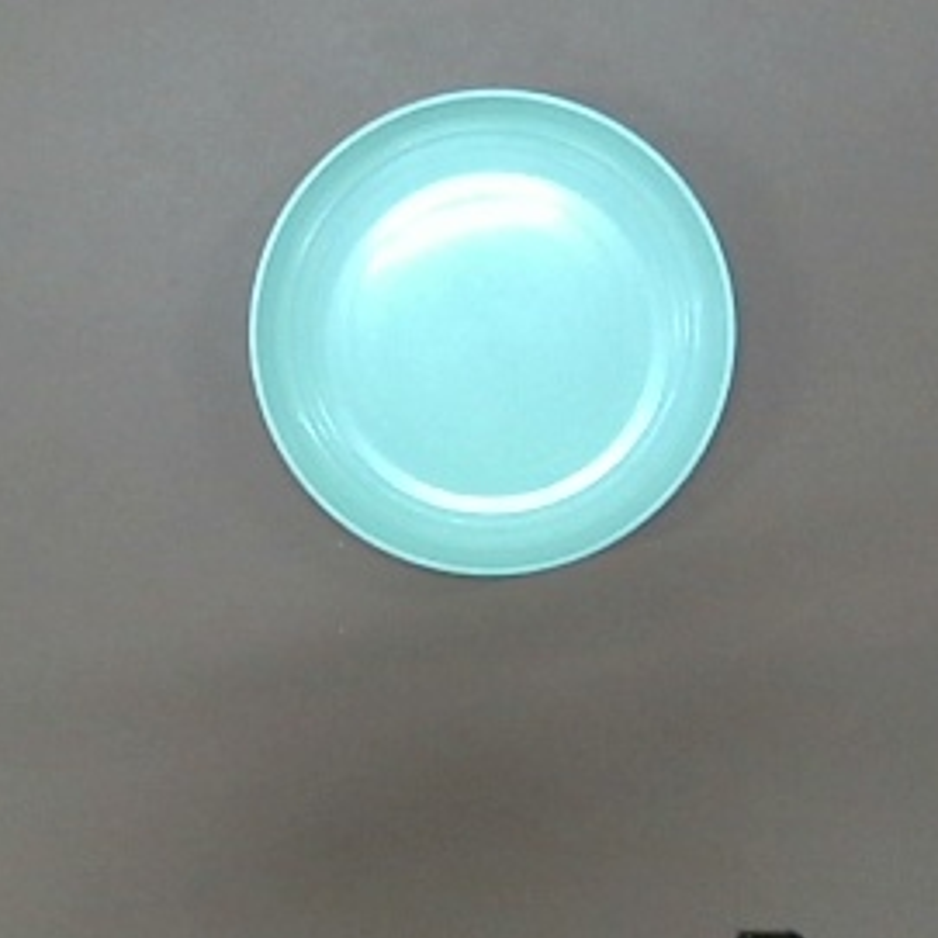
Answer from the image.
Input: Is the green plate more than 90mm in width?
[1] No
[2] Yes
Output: [2]
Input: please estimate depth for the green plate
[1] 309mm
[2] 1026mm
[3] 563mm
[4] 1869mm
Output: [3]
